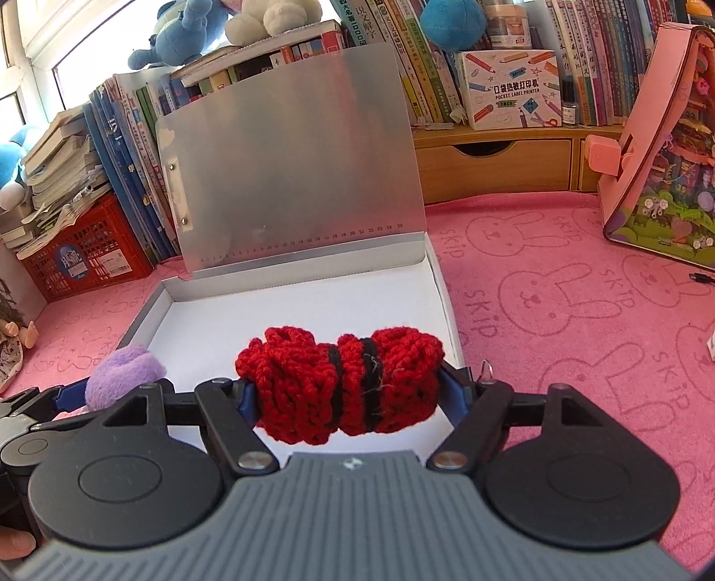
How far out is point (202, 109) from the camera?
1.110ft

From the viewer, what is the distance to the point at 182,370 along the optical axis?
0.872 ft

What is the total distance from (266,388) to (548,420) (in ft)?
0.28

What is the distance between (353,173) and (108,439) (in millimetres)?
336

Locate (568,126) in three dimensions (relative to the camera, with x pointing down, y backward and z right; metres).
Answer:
(-0.189, -0.306, 0.258)

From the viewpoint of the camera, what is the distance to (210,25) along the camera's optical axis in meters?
0.33

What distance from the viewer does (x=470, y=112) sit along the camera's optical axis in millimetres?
338

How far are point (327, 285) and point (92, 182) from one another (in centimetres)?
36.5

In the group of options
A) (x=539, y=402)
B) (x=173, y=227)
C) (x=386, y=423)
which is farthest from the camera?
(x=173, y=227)

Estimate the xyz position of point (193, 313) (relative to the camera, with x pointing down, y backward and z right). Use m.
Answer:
(0.031, -0.329, -0.172)

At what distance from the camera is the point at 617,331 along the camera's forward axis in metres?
0.20

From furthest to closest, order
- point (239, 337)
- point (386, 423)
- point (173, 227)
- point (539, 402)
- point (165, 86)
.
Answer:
point (173, 227) > point (165, 86) > point (239, 337) > point (386, 423) > point (539, 402)

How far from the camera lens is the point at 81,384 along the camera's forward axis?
0.18 m

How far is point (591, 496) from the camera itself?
0.124ft

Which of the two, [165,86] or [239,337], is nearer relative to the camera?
[239,337]

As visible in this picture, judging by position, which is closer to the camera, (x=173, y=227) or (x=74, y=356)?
(x=74, y=356)

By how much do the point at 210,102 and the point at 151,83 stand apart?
10.5cm

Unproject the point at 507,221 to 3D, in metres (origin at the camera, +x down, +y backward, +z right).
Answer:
(-0.070, -0.342, 0.173)

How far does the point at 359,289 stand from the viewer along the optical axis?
299mm

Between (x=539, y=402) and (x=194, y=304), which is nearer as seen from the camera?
(x=539, y=402)

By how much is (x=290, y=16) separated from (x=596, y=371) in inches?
18.20

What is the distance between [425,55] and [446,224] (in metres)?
0.22

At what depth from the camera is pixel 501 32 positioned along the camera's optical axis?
27.1 cm
